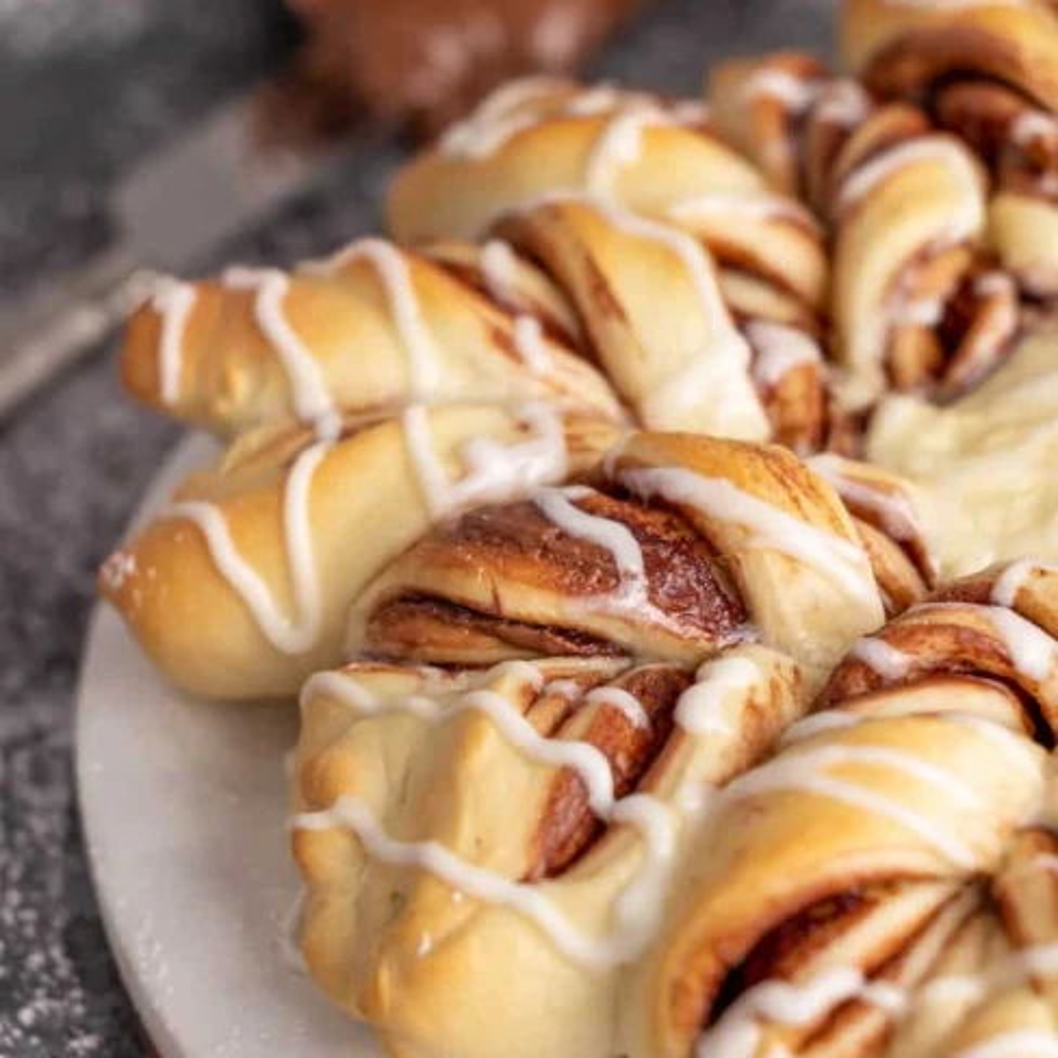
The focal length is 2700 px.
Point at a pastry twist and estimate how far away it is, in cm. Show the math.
Pixel: (493, 332)
Edge pixels: (128, 339), (811, 326)
Size in pixels = √((811 − 128)² + (339 − 326)²) = 683 px
Real size ≈ 11.5 cm
Depth = focal length × real size ÷ size in pixels = 2700 × 11.5 ÷ 683 = 45.5 cm
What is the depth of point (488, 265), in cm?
46.2
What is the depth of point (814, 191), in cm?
49.4
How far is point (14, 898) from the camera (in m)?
0.482
